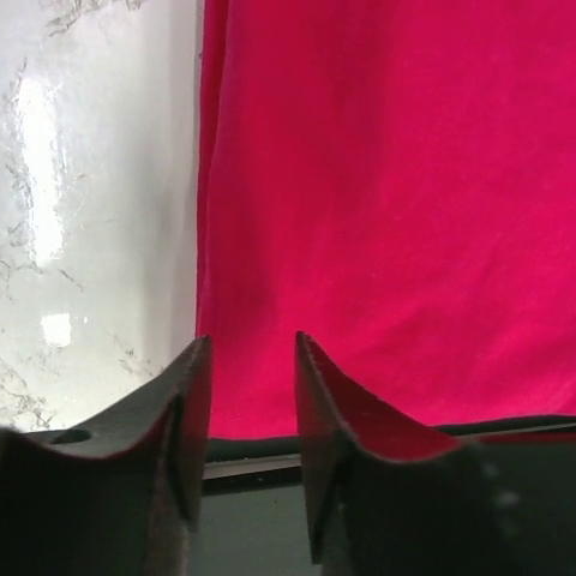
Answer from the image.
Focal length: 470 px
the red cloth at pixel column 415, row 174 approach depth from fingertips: 0.06 m.
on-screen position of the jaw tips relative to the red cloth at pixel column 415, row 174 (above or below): Below.
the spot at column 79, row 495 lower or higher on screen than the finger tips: Lower.
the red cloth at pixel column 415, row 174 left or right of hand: Right.
